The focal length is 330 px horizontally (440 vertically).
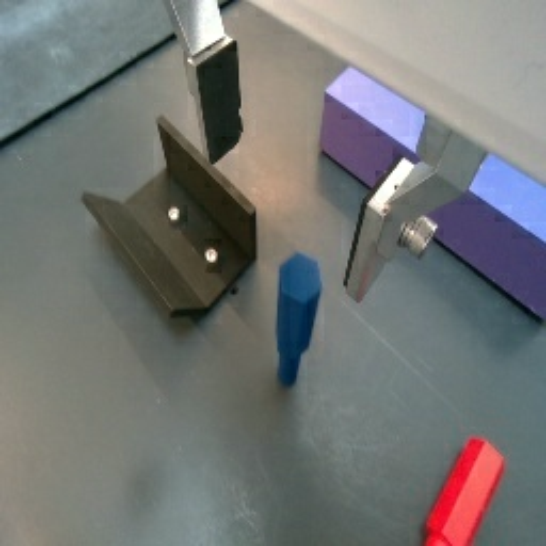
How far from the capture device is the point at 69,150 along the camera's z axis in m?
0.35

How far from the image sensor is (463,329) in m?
0.26

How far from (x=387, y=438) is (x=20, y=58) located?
44.9cm

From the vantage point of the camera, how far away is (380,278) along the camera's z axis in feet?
0.93

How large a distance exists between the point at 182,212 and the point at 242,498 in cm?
18.7

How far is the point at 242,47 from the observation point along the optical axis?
0.43 meters

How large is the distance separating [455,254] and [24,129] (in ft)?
1.48

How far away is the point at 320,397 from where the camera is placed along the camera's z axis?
0.24 meters

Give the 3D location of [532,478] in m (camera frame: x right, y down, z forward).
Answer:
(0.176, 0.102, 0.219)

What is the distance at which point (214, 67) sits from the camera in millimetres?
148

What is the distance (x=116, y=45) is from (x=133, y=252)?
25.6cm

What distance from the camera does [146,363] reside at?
251 mm

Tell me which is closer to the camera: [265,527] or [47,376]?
[265,527]

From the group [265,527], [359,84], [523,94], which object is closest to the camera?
[523,94]

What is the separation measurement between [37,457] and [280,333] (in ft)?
0.59

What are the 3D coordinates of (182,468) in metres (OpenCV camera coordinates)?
(-0.056, 0.098, 0.221)

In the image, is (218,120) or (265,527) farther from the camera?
(265,527)

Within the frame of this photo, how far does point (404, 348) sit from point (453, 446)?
0.193 ft

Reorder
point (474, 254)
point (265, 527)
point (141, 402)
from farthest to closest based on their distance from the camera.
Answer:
point (474, 254), point (141, 402), point (265, 527)

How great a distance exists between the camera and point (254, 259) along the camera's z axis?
288 mm

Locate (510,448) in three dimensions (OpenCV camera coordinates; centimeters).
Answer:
(16.8, 9.1, 22.6)

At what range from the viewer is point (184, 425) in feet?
0.76

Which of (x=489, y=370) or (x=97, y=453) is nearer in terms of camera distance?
(x=97, y=453)
